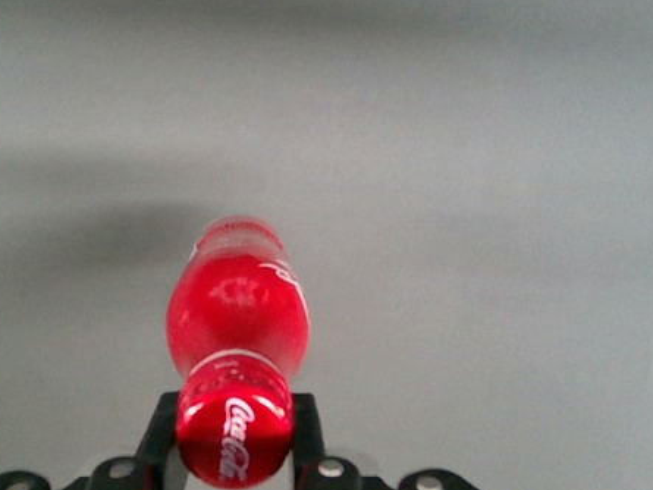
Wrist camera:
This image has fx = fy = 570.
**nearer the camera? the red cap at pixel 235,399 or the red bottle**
the red cap

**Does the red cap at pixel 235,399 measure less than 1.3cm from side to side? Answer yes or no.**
no

